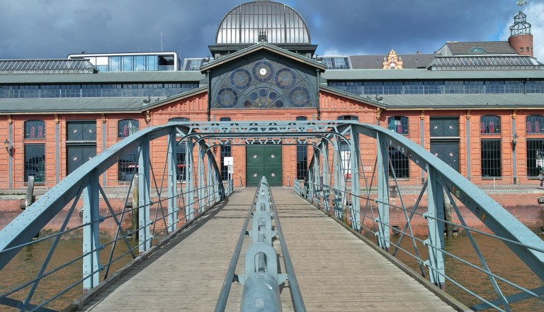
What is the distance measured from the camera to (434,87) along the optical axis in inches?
1569

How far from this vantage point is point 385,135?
9.86 meters

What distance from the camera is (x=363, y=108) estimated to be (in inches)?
1395

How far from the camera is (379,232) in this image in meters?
11.2

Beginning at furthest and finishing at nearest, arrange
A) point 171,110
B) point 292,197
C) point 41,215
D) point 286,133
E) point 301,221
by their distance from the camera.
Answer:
point 171,110 > point 292,197 > point 286,133 > point 301,221 > point 41,215

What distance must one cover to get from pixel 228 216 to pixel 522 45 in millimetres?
67959

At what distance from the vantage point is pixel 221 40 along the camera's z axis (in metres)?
41.8

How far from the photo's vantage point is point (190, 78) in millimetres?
39656

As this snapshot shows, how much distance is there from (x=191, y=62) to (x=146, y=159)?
43465 mm

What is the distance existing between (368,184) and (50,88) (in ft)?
85.2

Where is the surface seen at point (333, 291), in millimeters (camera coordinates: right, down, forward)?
(848, 1868, 6926)

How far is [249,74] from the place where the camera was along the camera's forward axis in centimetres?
3512

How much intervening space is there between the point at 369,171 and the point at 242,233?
30.1 m

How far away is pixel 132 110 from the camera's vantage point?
35.9 meters

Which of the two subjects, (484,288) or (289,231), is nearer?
(289,231)

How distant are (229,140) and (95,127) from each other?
13.0 metres

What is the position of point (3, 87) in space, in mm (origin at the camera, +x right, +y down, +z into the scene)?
(-21268, -5408, 39594)

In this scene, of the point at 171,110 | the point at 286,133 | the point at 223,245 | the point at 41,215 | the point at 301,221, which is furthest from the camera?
the point at 171,110

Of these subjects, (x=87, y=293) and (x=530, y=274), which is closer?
(x=87, y=293)

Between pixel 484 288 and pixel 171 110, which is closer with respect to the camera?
pixel 484 288

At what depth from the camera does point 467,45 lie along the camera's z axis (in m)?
71.6

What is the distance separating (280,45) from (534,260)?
37.6 meters

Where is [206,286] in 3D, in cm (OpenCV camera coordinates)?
(-94, 187, 720)
